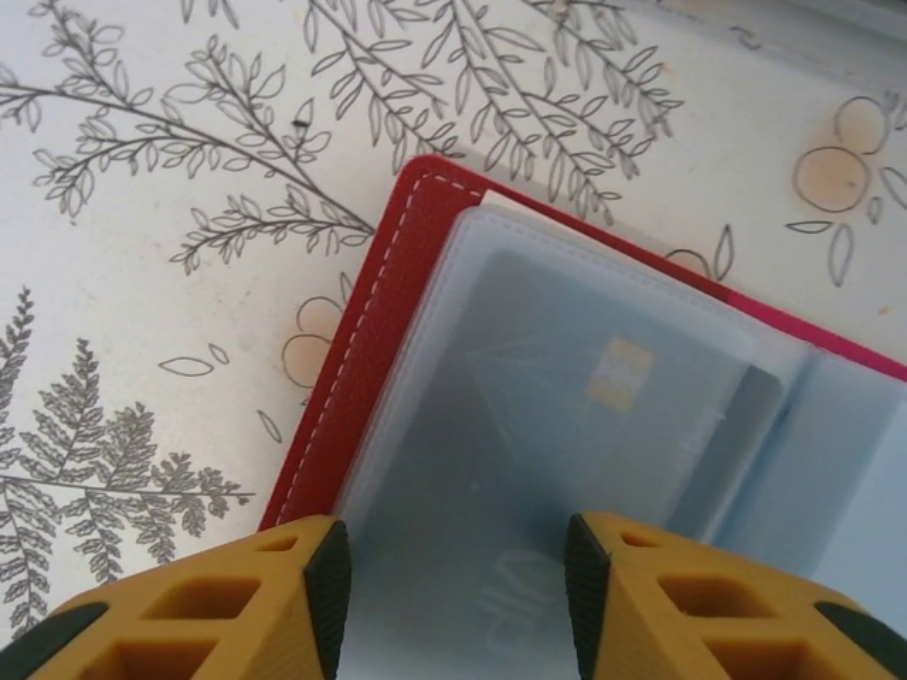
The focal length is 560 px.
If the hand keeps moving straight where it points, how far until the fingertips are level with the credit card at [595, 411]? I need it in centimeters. The forward offset of the credit card at [595, 411] from the gripper's fingertips along the approach axis is 0.8 cm.
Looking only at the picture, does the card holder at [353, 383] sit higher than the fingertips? Yes.
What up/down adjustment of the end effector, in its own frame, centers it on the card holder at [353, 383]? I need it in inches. For the arm to point straight at the card holder at [353, 383], its up/down shift in gripper coordinates is 0.9 in up.
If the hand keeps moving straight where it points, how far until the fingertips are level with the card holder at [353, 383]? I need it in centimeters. The forward offset of the card holder at [353, 383] from the gripper's fingertips along the approach axis is 1.5 cm.
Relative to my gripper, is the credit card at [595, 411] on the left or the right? In this image, the credit card at [595, 411] sits on the gripper's right.
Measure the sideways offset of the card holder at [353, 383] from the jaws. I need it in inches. Centering the tool tip on the card holder at [353, 383] calls for a sideways translation of 0.7 in left.
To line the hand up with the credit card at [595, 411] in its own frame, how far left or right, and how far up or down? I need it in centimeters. The alignment correction needed for the credit card at [595, 411] in gripper coordinates is 2.3 cm right and 2.1 cm up.
